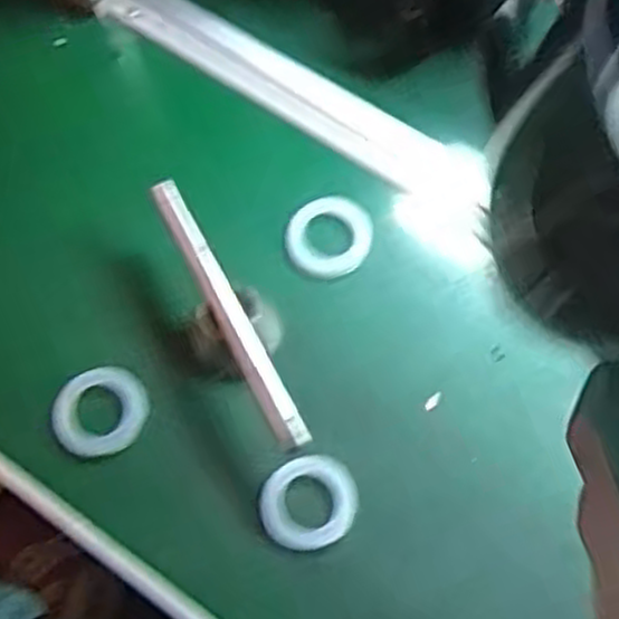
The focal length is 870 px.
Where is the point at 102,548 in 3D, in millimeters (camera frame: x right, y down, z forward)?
(-136, 156, 568)

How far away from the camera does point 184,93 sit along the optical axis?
693 mm

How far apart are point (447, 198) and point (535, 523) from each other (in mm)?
240

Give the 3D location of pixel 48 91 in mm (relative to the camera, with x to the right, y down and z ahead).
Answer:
(-208, -174, 693)

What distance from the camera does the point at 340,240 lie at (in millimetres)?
628

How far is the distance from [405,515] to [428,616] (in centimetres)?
6.4

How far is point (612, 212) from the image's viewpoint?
0.331 m

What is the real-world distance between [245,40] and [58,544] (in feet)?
1.363

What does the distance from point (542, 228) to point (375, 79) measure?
0.383 metres

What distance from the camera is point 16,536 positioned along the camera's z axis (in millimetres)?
644

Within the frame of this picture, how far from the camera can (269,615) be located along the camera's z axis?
1.813 feet

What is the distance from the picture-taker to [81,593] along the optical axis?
62.9 centimetres

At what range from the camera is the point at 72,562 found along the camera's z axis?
63.8 centimetres

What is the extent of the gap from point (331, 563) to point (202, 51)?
40.9cm

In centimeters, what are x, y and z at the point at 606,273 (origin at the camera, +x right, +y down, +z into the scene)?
(11.6, -1.4, 34.0)

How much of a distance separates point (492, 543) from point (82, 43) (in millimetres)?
494

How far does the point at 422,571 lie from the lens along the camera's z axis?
0.545 m

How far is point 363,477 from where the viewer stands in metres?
0.583
